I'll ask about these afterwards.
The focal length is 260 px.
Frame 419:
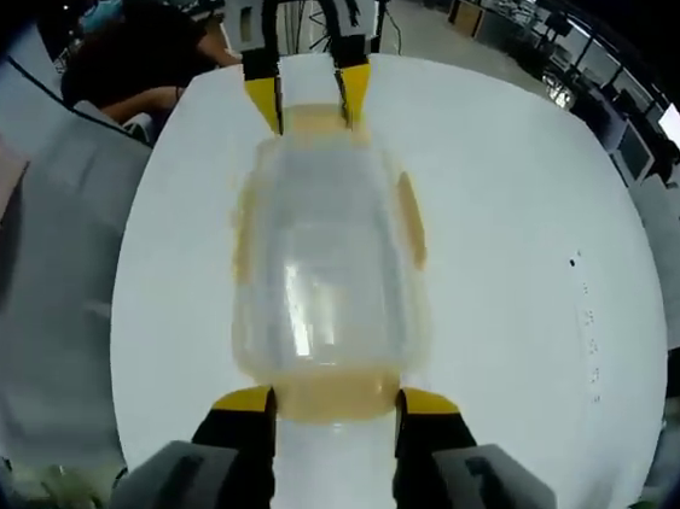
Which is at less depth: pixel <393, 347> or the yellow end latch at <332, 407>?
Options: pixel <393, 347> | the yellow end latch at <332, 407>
the yellow end latch at <332, 407>
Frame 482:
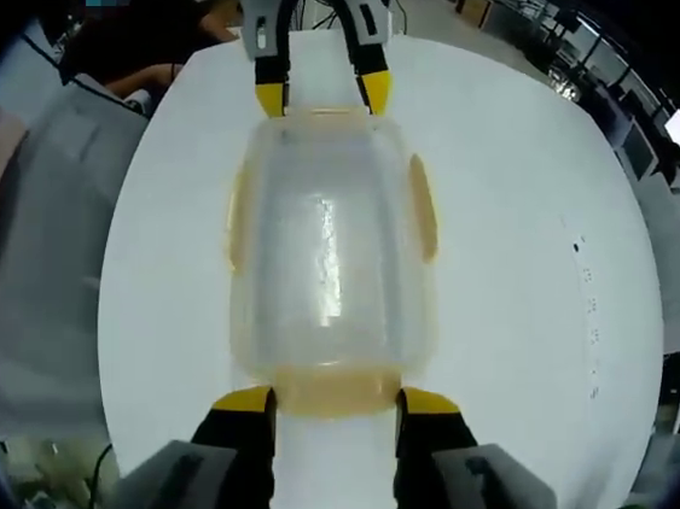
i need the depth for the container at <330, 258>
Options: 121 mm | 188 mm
188 mm
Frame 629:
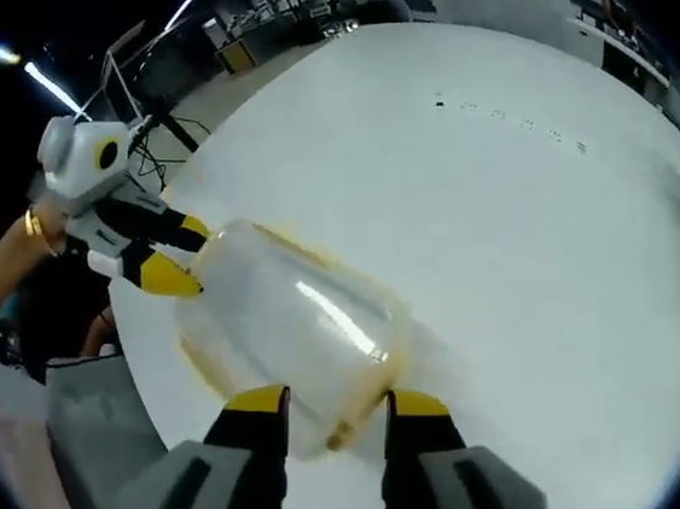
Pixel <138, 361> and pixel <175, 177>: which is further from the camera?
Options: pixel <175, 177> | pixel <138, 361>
pixel <175, 177>
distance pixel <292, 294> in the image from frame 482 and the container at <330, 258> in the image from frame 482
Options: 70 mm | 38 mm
38 mm
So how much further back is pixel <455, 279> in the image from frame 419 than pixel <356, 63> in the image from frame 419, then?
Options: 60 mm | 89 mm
89 mm
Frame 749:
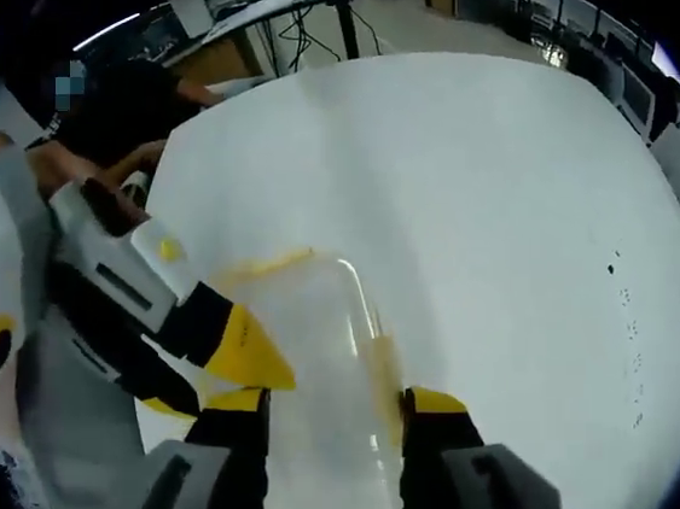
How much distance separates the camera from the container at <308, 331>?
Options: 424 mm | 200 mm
200 mm
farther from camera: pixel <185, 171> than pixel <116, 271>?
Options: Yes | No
Yes
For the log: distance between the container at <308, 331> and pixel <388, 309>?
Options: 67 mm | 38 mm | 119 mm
67 mm
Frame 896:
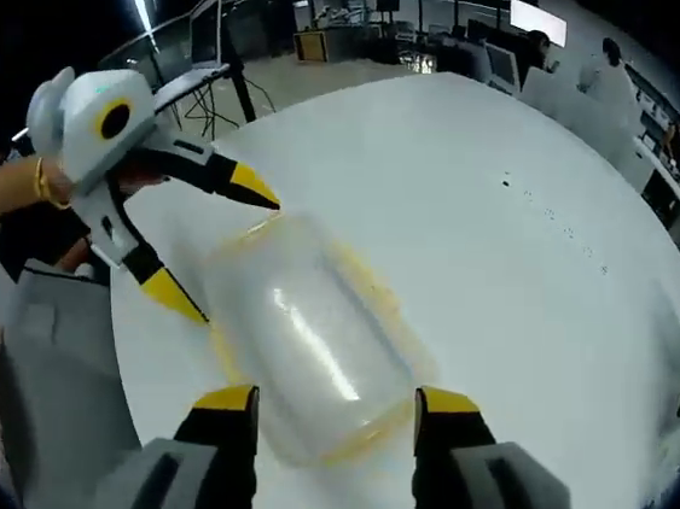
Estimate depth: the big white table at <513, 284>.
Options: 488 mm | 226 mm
226 mm
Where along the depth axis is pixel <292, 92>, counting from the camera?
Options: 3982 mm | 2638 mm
2638 mm
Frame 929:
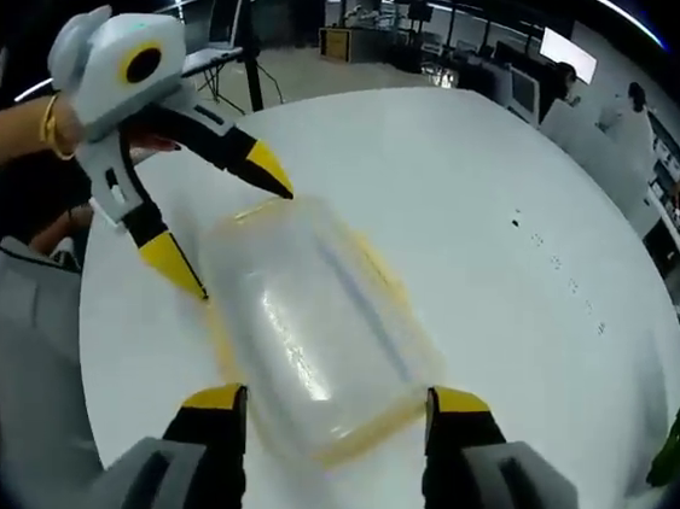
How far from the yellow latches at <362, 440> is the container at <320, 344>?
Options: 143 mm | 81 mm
81 mm
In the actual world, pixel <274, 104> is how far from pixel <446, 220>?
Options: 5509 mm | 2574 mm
2574 mm
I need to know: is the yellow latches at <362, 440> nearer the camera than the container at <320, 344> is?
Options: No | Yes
Yes
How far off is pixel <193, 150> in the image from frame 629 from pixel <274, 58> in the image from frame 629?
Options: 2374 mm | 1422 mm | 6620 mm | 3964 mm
3964 mm
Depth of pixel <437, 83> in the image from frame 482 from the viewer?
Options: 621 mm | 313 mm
313 mm
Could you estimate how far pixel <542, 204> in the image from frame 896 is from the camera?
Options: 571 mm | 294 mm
294 mm
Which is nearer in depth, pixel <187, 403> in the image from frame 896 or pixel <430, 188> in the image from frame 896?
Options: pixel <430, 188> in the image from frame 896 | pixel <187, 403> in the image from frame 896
pixel <187, 403> in the image from frame 896
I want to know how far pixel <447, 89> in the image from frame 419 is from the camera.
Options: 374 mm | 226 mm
374 mm
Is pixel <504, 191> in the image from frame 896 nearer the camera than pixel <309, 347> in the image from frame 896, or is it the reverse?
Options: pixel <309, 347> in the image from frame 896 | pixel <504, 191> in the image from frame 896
pixel <309, 347> in the image from frame 896
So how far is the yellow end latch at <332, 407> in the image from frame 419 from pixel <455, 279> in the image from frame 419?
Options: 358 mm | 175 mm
175 mm
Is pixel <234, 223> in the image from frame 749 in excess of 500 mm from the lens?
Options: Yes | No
No
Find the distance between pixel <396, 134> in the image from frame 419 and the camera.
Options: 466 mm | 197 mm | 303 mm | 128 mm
303 mm
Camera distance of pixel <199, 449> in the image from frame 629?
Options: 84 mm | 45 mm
45 mm
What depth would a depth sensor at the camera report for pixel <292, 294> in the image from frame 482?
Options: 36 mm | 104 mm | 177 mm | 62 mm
177 mm
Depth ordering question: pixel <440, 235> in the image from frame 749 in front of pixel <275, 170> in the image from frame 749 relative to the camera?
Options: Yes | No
Yes
